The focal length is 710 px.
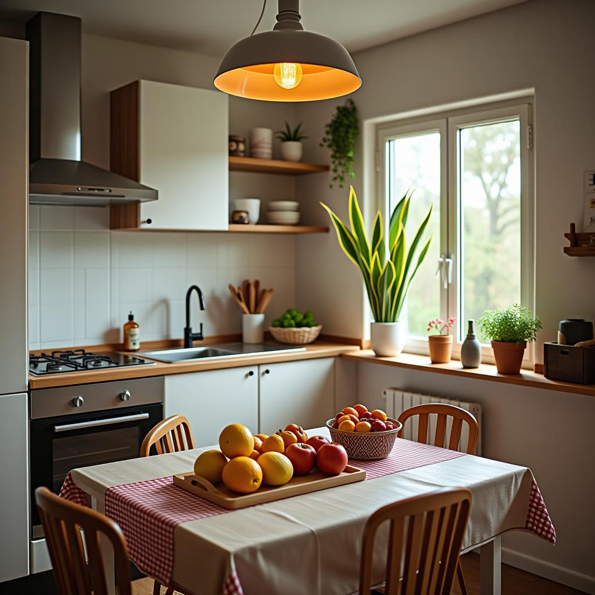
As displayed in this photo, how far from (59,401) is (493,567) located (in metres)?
1.95

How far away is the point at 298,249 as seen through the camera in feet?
15.4

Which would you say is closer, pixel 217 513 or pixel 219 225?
pixel 217 513

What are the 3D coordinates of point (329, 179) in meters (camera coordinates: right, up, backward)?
(0.20, 0.73, -4.43)

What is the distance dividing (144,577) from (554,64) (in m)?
2.98

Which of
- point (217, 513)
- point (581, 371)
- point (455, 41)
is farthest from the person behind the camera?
point (455, 41)

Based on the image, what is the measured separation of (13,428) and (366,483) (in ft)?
5.64

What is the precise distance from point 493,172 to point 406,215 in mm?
497

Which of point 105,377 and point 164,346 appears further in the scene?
point 164,346

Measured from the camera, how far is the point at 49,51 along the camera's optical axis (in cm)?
346

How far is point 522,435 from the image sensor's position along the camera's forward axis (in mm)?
3320

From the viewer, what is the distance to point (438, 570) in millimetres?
1816

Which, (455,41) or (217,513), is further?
(455,41)

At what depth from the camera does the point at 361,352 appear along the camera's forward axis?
4082 mm

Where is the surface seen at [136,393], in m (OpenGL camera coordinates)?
(-0.76, -0.45, -3.36)

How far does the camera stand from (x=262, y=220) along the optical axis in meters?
4.55

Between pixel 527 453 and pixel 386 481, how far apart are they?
147 cm

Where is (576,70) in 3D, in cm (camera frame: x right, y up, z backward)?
(124, 100, -316)

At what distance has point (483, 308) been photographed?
12.2ft

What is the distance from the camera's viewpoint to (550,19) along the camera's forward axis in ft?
10.7

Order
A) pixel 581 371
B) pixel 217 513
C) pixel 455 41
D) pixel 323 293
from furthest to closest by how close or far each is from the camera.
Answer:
pixel 323 293
pixel 455 41
pixel 581 371
pixel 217 513

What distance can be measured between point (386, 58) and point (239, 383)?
1.99 meters

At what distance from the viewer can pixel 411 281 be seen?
405 cm
